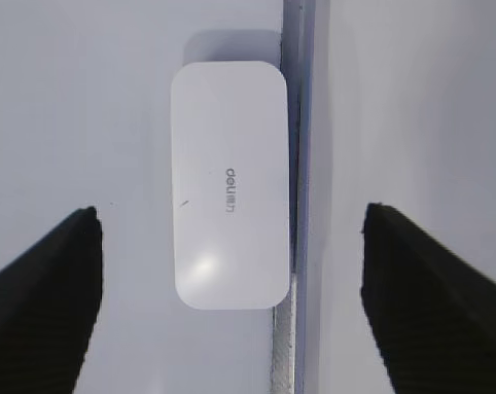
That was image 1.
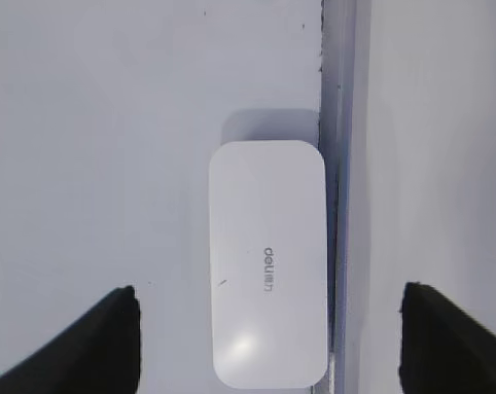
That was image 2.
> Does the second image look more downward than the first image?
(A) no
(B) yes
A
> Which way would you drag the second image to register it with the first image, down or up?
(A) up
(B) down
A
